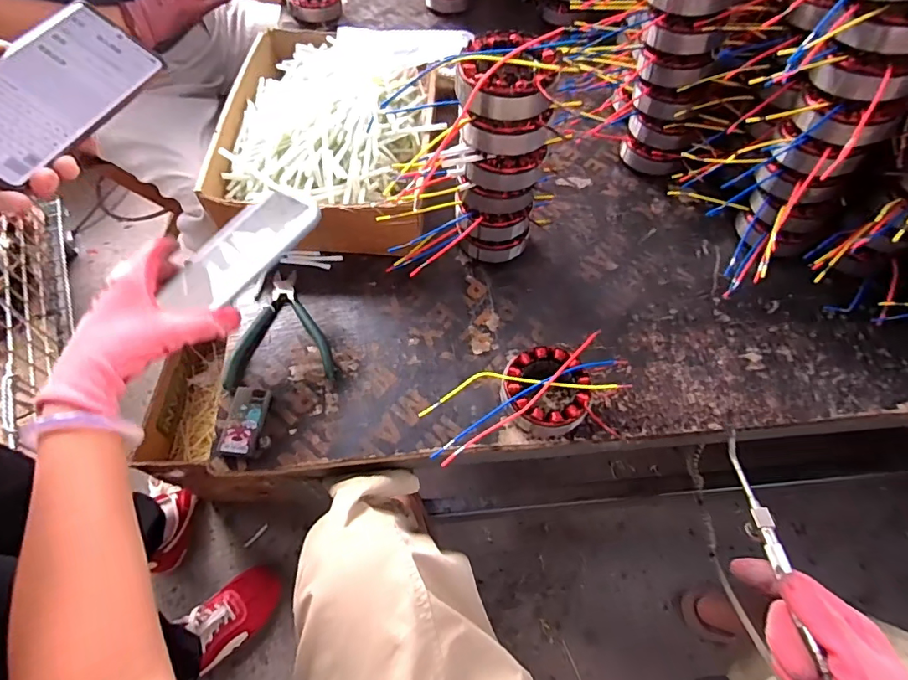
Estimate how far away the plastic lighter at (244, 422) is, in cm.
49.7
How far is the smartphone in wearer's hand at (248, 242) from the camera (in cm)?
45.7
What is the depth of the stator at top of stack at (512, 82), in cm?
43.2
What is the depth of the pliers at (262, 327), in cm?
55.2
